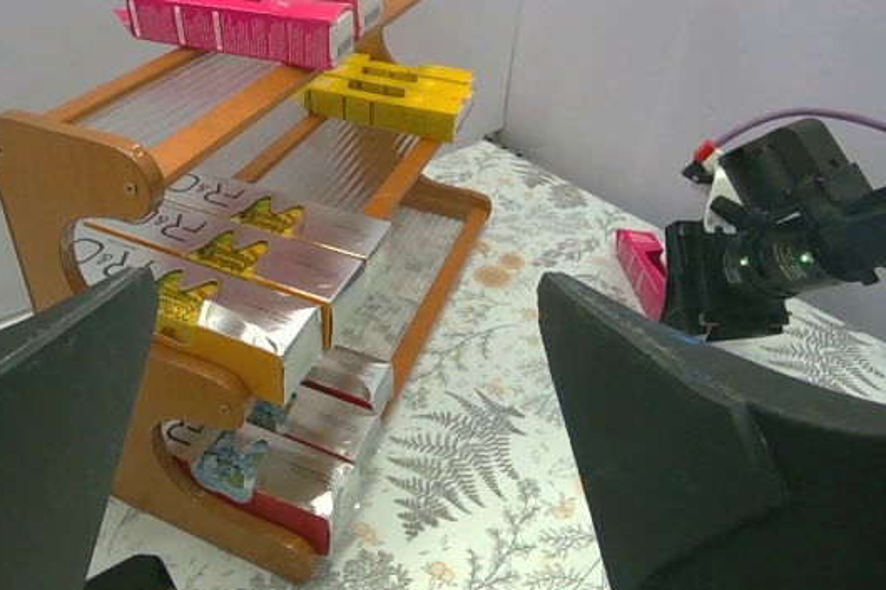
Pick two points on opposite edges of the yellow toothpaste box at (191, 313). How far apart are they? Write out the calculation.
Physical size ≈ 5.1 cm
Opposite edges: (180, 348), (208, 267)
Apparent size = sqrt((208 - 180)^2 + (348 - 267)^2) = 86 px
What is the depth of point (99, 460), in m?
0.12
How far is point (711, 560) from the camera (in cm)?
7.9
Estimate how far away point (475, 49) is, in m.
0.92
